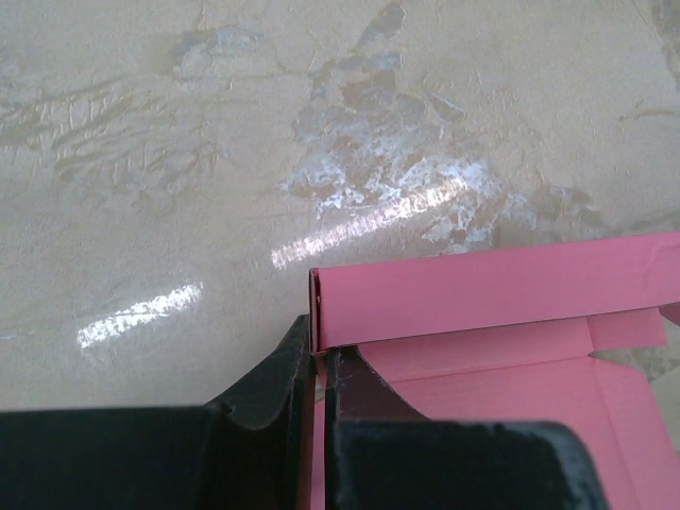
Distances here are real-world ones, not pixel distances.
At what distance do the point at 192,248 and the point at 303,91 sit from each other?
0.300 ft

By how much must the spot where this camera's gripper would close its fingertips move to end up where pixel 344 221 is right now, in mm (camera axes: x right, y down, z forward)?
(7, -42, 48)

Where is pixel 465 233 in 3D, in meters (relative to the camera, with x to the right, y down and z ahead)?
(0.058, -0.012, 0.203)

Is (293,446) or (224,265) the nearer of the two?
(293,446)

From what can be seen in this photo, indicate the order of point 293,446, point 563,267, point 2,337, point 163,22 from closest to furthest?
point 293,446
point 563,267
point 2,337
point 163,22

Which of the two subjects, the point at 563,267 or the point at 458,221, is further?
the point at 458,221

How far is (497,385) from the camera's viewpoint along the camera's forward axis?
0.186 metres

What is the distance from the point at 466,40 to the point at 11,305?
24.9cm

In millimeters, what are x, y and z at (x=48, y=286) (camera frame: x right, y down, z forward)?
(-128, 12, 176)

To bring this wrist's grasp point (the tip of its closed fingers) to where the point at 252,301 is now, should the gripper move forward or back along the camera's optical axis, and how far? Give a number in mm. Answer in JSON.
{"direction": "forward", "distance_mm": 38}

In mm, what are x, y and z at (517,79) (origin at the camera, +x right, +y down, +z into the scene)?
(90, -95, 217)

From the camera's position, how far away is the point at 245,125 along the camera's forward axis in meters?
0.195

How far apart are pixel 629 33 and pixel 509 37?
0.072 m

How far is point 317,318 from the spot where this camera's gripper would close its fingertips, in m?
0.035

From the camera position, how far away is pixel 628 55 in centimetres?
22.8

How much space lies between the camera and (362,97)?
0.204 meters

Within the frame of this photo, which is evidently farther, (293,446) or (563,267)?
(563,267)

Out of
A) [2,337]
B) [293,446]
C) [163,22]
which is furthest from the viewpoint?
[163,22]

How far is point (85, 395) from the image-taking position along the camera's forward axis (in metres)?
0.173

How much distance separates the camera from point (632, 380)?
199mm

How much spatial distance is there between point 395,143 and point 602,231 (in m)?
0.117

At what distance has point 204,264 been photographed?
185mm

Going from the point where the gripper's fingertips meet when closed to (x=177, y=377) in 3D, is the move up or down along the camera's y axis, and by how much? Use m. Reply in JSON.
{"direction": "down", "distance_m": 0.027}

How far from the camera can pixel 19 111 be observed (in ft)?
0.600

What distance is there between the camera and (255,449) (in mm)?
45

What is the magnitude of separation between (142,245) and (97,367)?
55 millimetres

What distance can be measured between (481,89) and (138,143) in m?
0.171
